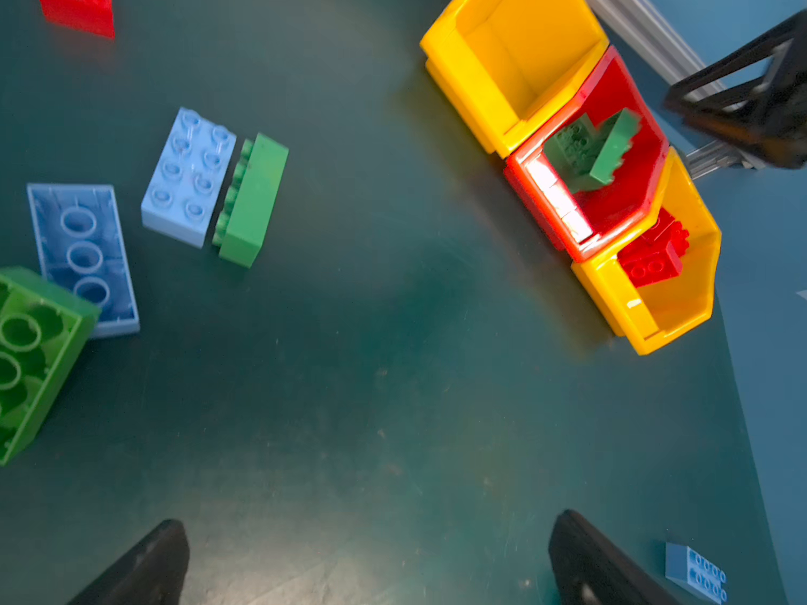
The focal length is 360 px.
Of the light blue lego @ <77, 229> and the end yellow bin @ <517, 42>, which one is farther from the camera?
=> end yellow bin
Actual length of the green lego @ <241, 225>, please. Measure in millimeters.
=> 70
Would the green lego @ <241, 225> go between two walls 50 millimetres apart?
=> yes
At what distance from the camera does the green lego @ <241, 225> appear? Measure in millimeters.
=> 191
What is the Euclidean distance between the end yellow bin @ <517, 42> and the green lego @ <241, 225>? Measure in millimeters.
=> 391
